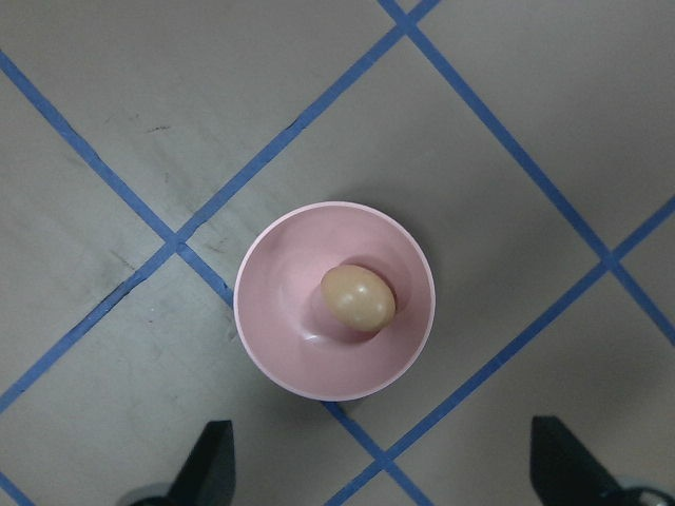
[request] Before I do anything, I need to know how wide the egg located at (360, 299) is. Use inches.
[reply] 2.2
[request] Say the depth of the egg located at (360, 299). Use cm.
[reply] 34.7
